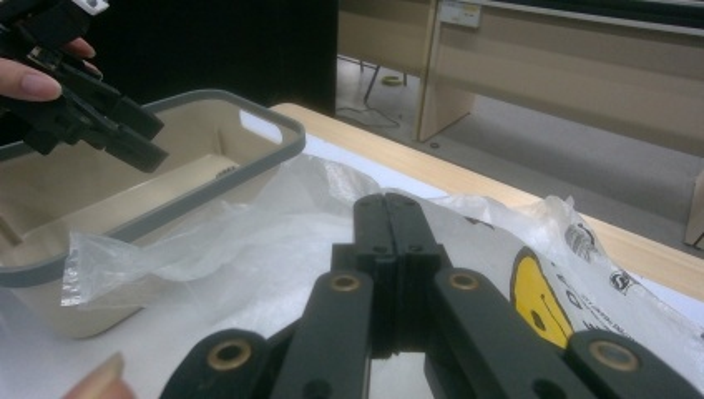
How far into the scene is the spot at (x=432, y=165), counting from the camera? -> 0.52 meters
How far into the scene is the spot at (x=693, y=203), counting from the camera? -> 1.56 meters
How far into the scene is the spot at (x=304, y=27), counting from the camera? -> 1.40 meters
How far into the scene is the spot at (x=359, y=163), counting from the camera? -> 0.49 meters
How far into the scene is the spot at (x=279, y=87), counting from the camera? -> 1.44 meters
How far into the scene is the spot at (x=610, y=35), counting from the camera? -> 1.22 meters
